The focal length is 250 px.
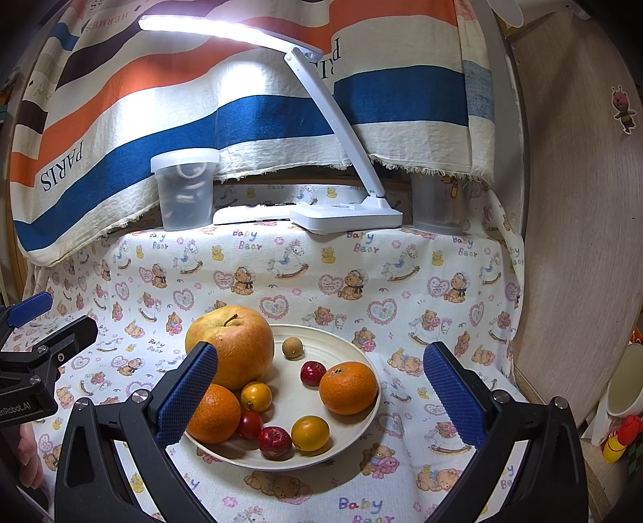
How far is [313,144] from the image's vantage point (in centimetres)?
33.3

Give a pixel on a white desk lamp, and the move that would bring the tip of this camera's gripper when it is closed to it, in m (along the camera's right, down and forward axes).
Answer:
(346, 218), offset (0.025, -0.092, 0.125)

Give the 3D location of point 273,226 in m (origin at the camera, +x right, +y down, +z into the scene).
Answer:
(-0.057, -0.053, 0.283)

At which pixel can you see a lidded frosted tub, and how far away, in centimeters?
(186, 189), 26.9 centimeters

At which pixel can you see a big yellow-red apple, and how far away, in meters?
(231, 345), 0.181 meters

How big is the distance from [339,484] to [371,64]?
1.249ft

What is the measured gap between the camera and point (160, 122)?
26.0 cm

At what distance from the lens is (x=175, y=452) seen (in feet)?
0.434

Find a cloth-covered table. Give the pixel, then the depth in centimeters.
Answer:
[442, 281], 26.8 centimeters

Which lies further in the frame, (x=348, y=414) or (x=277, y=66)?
(x=277, y=66)

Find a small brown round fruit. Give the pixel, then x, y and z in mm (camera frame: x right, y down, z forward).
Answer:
(292, 347), at (-32, 84, 264)

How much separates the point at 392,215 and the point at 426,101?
5.48 inches

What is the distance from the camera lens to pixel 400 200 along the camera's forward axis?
322 millimetres

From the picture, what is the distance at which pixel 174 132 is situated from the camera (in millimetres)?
289

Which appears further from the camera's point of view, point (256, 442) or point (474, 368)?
point (474, 368)

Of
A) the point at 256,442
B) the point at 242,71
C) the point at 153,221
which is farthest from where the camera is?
the point at 153,221

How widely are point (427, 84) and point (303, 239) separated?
214mm

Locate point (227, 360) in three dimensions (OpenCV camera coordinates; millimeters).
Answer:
(-75, 70, 178)

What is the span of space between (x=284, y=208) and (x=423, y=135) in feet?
0.638

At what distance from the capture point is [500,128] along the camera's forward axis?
23.7 centimetres

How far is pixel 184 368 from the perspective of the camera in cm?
8.0

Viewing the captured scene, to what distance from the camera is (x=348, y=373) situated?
7.44 inches

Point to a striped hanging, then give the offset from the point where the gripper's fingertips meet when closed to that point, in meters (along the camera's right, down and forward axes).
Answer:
(261, 116), offset (-0.078, -0.233, 0.133)
